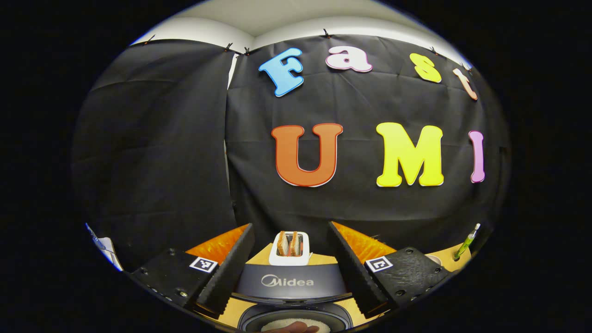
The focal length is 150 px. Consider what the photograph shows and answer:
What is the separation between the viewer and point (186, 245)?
51.6 centimetres

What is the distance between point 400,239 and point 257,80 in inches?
46.69

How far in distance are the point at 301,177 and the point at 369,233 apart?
41.4cm

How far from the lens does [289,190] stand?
0.634 metres

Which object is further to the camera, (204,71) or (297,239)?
(204,71)

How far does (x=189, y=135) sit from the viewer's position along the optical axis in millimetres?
555

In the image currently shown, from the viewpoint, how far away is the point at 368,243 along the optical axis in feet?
0.329

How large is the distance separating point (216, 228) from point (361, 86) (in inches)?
42.44

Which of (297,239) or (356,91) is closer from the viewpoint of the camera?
(297,239)

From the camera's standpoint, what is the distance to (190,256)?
6.5 cm

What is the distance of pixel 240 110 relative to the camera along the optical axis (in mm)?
683

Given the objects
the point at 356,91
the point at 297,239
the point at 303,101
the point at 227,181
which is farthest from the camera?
the point at 227,181

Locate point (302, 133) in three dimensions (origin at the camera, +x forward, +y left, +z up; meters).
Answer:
(0.614, -0.034, 0.176)

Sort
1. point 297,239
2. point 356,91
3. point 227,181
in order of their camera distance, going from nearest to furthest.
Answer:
point 297,239
point 356,91
point 227,181

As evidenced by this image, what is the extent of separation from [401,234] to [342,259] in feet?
2.106

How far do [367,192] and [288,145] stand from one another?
0.403 m

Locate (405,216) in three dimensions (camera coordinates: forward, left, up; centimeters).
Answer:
(47.9, -48.7, -23.4)

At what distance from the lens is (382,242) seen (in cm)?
50.7

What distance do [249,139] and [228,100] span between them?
31.7 cm

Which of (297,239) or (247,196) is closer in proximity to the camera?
(297,239)

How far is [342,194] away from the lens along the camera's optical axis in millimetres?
559

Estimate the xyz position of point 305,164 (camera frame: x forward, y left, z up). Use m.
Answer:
(0.617, -0.043, 0.022)

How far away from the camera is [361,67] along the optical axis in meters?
0.485
